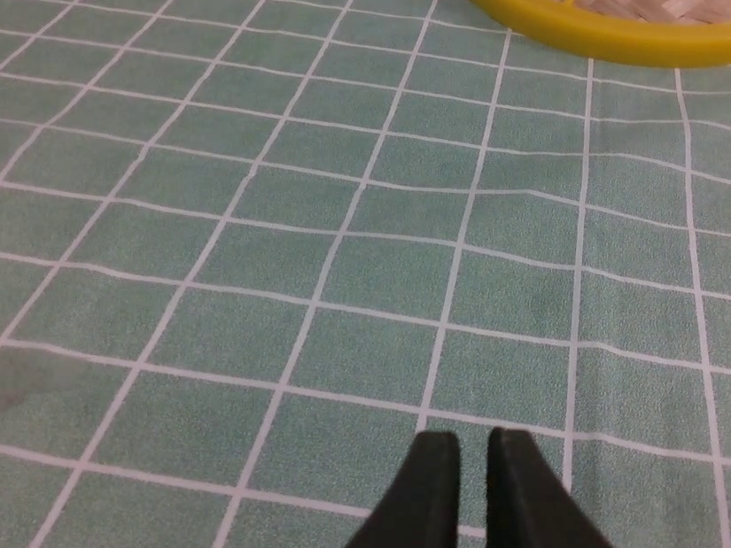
<question>For my depth test, please say which of the tabletop at (227,215) and the spot at pixel (446,118) is the farther object. Answer in a sentence.</question>
<answer>Of the tabletop at (227,215) and the spot at pixel (446,118), the camera is farther from the spot at pixel (446,118).</answer>
